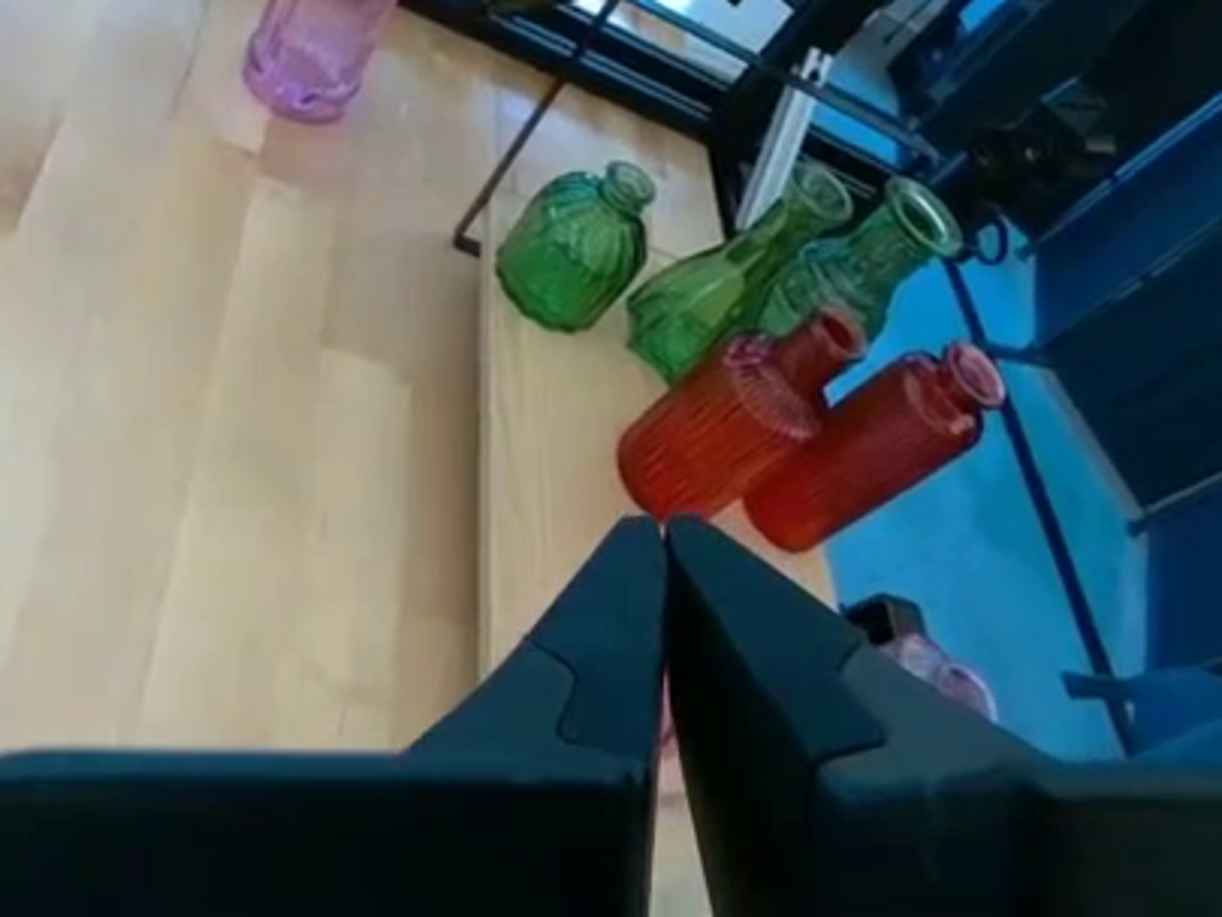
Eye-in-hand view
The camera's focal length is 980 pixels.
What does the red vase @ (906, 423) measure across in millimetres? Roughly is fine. 48
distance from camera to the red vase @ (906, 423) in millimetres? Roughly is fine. 432
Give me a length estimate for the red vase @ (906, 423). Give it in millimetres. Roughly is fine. 135
